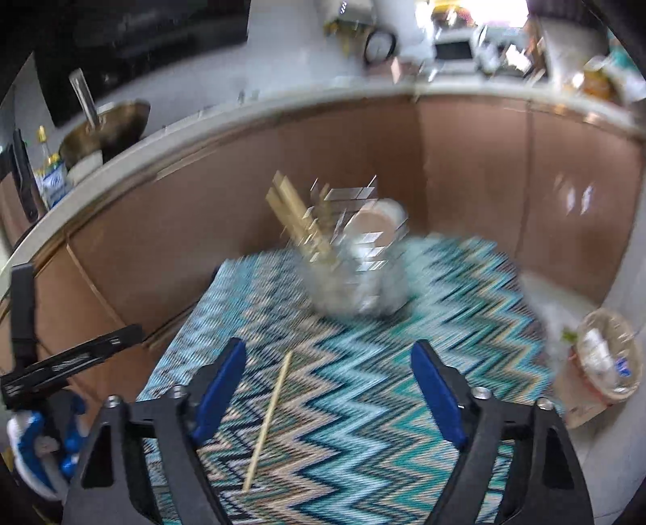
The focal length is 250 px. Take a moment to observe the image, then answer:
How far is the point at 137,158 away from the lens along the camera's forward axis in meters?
0.338

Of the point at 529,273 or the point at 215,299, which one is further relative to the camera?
the point at 529,273

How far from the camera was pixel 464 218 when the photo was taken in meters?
0.924

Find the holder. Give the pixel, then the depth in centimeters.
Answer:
(355,279), 29.8 centimeters

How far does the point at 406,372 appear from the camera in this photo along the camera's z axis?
261mm

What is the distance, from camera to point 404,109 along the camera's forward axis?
2.411 feet

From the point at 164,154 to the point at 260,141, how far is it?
0.221 metres

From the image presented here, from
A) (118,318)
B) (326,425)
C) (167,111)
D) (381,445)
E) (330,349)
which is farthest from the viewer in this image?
(167,111)

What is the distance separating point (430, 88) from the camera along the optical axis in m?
0.678

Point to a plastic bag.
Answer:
[606, 364]

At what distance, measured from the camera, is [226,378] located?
86mm

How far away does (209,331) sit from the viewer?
0.396 m

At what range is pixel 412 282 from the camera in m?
0.370

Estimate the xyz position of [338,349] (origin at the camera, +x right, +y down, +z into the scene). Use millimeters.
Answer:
(12, 96, 311)

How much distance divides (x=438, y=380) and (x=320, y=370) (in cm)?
23.1

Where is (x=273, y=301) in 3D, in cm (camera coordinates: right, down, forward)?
(-9.3, 4.4, 41.5)

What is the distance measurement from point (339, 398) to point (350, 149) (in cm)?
65.8

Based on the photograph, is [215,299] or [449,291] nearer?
[449,291]

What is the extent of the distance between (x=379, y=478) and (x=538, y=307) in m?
0.961
